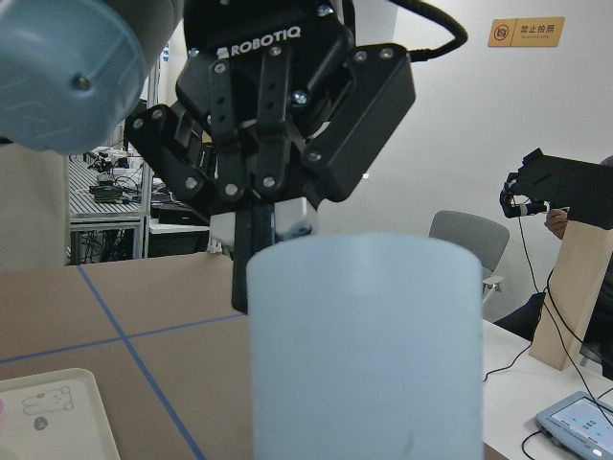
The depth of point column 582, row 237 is 45 inches.
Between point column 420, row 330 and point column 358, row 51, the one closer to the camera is point column 420, row 330.
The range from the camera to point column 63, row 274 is 43 inches.
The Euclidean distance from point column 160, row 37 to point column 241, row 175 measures 3 inches.
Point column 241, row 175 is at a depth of 6 inches.
